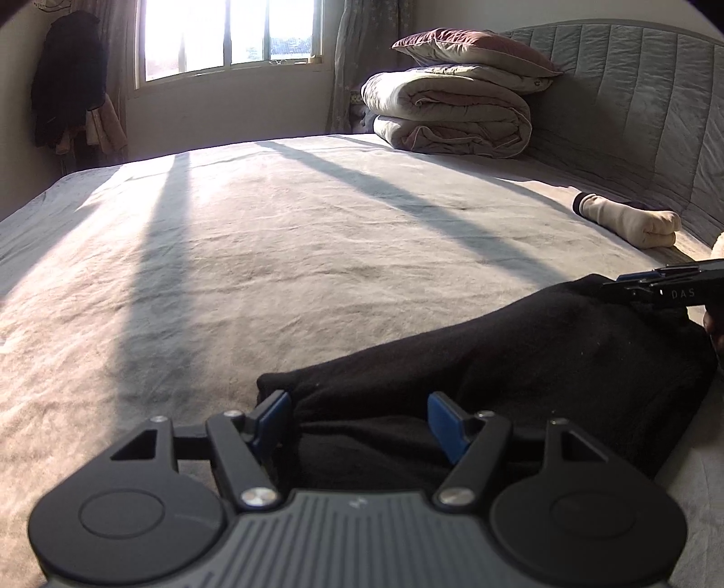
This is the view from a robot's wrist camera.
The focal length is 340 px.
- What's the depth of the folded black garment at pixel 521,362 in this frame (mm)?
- 174 millimetres
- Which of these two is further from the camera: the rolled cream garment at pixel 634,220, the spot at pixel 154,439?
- the rolled cream garment at pixel 634,220
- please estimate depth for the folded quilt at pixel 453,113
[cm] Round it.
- 90 centimetres
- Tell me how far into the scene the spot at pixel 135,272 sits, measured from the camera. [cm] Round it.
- 29 centimetres
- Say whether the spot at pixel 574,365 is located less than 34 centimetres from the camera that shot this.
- yep
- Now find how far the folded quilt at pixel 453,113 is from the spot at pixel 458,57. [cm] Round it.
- 27 centimetres
